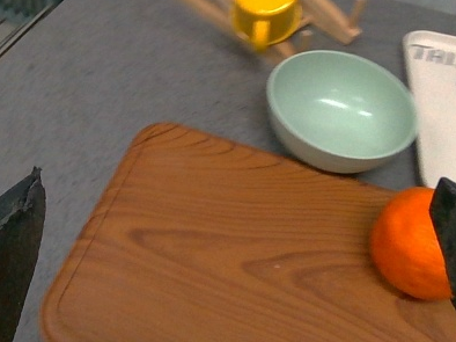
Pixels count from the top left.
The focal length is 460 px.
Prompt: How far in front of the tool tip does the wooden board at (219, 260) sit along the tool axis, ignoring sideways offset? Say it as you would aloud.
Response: seventeen centimetres

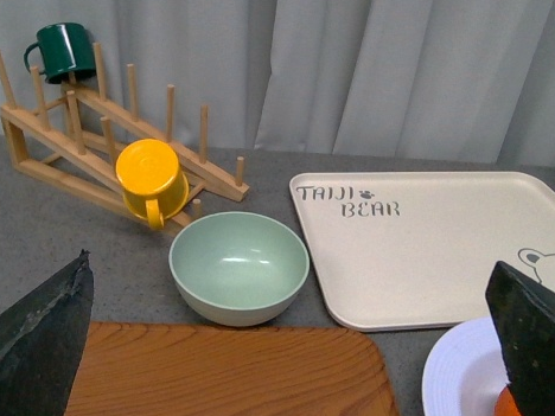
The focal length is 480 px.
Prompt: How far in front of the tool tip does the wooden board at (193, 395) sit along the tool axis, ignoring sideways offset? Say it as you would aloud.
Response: seventeen centimetres

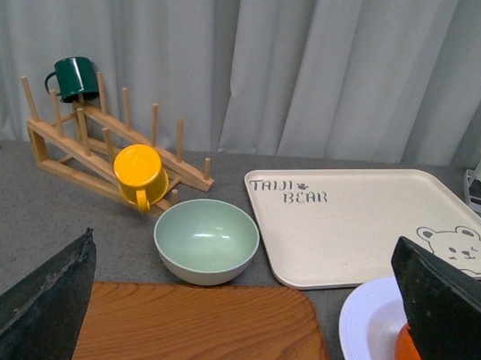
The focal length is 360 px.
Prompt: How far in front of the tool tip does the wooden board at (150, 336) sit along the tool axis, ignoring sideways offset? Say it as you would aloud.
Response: seventeen centimetres

